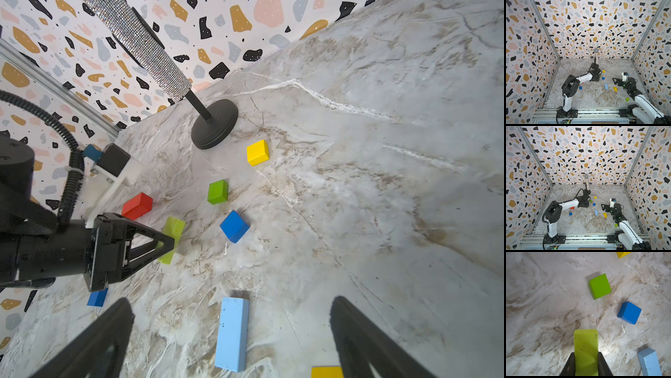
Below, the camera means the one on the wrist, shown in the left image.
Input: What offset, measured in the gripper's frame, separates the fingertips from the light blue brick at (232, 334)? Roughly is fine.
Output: right: 0 centimeters, then down: 14 centimeters, then forward: 7 centimeters
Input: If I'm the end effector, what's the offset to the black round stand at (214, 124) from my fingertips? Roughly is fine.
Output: left: 3 centimeters, then up: 0 centimeters, then forward: 36 centimeters
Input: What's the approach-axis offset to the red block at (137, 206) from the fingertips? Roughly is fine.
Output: 31 centimeters
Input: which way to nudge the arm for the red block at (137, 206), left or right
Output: left
